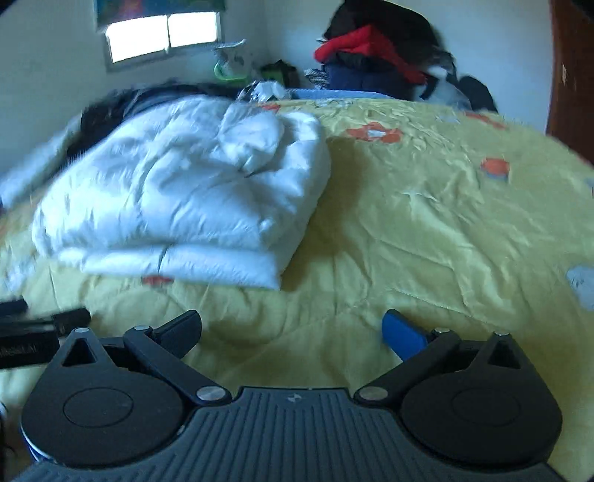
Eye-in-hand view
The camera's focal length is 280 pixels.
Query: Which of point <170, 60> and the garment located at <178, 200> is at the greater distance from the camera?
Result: Point <170, 60>.
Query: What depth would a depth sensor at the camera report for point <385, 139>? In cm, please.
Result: 39.1cm.
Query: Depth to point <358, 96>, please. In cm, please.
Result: 73.0cm.
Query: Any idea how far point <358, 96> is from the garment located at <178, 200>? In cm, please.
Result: 77.4cm.
